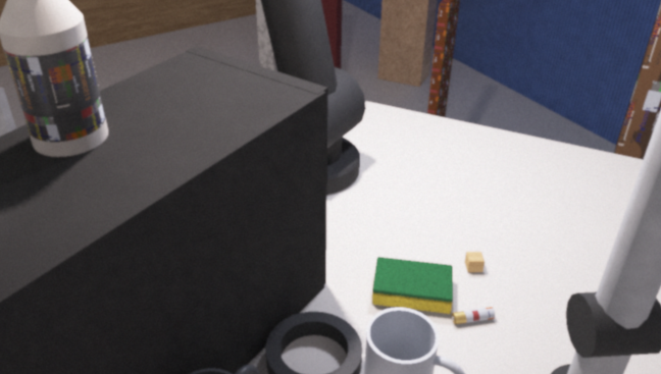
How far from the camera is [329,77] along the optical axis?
35.89 inches

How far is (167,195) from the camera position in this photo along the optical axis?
1.634ft

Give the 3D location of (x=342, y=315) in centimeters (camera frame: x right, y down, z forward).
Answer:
(1.4, 15.6, 76.8)

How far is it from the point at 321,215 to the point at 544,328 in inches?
11.66

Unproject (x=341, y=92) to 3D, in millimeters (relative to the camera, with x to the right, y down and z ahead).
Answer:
(16, -141, 932)

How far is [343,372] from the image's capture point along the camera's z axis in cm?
67.0

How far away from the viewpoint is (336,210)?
939 mm

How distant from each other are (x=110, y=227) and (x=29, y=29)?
16.9cm

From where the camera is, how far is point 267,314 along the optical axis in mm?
704

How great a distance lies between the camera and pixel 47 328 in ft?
1.446

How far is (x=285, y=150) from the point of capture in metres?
0.618

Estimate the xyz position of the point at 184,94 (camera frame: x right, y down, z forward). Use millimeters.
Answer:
(-151, -95, 639)

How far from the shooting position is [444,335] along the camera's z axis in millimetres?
745

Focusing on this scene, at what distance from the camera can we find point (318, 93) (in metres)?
0.641
